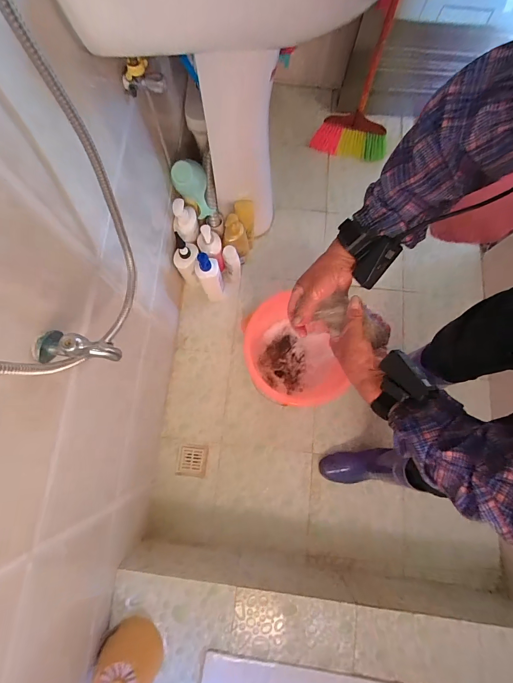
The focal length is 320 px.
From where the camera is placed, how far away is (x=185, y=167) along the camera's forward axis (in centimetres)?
83.7

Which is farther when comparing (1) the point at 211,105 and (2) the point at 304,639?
(2) the point at 304,639

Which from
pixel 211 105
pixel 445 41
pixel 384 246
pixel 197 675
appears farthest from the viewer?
pixel 445 41

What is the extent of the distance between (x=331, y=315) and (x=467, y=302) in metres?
0.920

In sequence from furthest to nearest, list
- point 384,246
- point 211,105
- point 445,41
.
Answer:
point 445,41 → point 211,105 → point 384,246

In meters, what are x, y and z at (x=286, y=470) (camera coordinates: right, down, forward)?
(0.095, 0.416, 1.042)

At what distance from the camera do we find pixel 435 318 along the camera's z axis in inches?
45.67

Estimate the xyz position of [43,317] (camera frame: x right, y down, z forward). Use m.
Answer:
(-0.275, -0.031, 0.418)

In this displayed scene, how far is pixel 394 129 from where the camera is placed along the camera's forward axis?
1193mm

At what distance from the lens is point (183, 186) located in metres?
0.862

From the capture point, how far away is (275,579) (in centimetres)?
85.6

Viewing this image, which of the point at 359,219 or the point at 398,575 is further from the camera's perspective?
the point at 398,575

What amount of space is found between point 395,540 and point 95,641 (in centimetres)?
86.3

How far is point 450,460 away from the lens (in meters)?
0.335

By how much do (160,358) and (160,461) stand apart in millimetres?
328

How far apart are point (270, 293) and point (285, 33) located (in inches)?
30.10

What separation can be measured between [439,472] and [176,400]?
0.848 meters

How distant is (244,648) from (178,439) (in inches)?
21.70

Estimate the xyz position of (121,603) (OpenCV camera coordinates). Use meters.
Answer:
(-0.336, 0.651, 0.803)

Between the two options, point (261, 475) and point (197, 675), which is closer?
point (197, 675)

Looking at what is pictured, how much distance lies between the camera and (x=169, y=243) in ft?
3.088

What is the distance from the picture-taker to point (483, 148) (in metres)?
0.319

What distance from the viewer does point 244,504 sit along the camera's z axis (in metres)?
1.015
